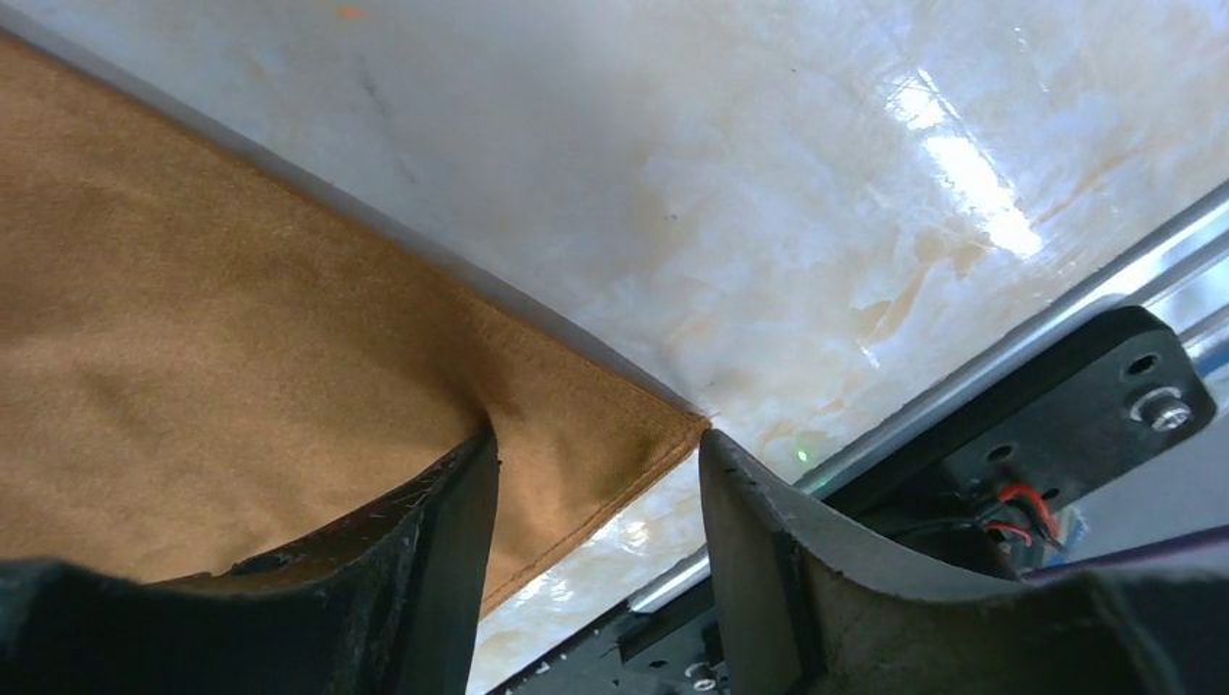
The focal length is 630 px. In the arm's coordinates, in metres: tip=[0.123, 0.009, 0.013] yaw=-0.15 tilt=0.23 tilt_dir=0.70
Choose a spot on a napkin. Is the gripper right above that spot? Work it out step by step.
Napkin: pixel (219, 320)
Going straight down, the gripper lands at: (595, 421)
Offset right in the picture ≈ -0.071 m
Offset up in the picture ≈ 0.040 m
Picture right, in the arm's axes = (cos(yaw), sin(yaw)) = (cos(-0.15), sin(-0.15)) = (0.989, -0.149)
Picture up, in the arm's axes = (-sin(yaw), cos(yaw)) = (0.149, 0.989)
Move = offset right · picture right + offset up · picture up = -0.071 · (0.989, -0.149) + 0.040 · (0.149, 0.989) = (-0.064, 0.050) m
Goal = tip + move = (0.123, 0.009) + (-0.064, 0.050) = (0.059, 0.059) m
Distance to move = √((-0.064)² + 0.050²) = 0.081 m
Lined up (within 0.02 m)? 0.081 ≥ 0.02, so no
